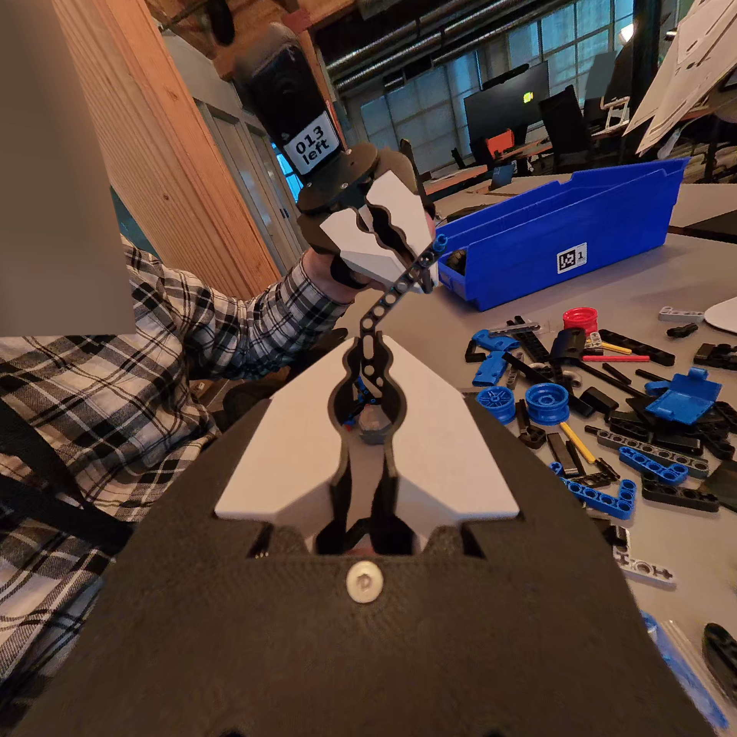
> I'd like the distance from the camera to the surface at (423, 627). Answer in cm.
Approximately 4.5 centimetres.
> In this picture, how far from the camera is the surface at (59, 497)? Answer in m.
Approximately 0.209 metres.
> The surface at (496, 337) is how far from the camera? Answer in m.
Approximately 0.367 metres.
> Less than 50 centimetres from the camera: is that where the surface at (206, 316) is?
Yes.
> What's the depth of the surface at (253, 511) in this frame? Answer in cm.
Approximately 6.4 centimetres.
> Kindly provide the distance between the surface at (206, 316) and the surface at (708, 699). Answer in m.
Approximately 0.472 metres.
